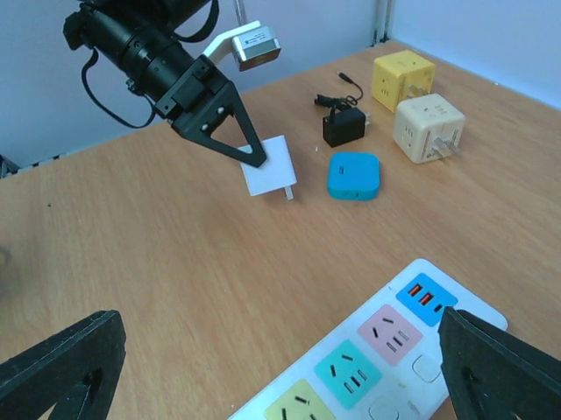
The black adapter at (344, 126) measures 5.4 cm across.
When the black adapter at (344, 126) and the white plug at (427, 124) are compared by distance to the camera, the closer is the white plug.
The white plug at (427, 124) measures 8.2 cm across.
